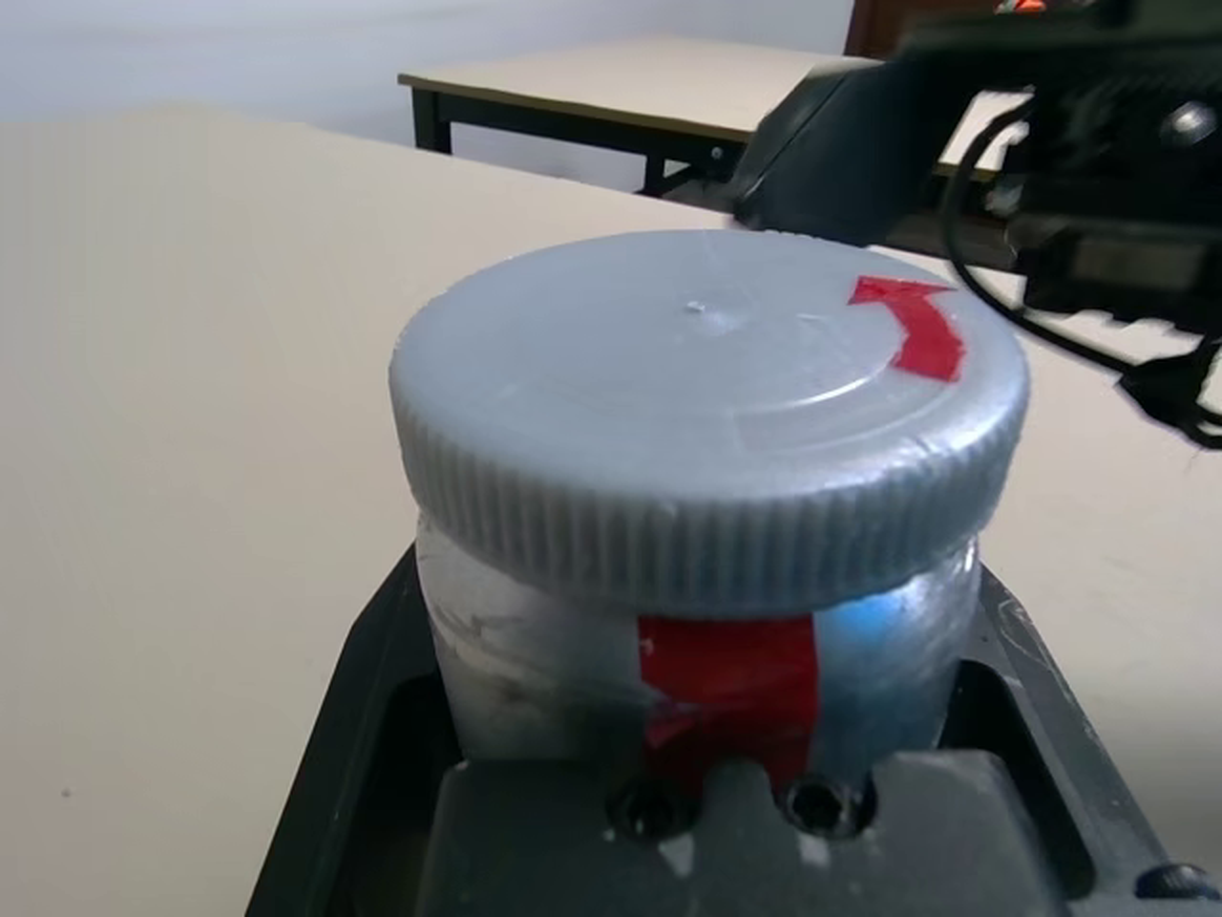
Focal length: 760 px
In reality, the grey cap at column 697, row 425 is 5.5 centimetres wide.
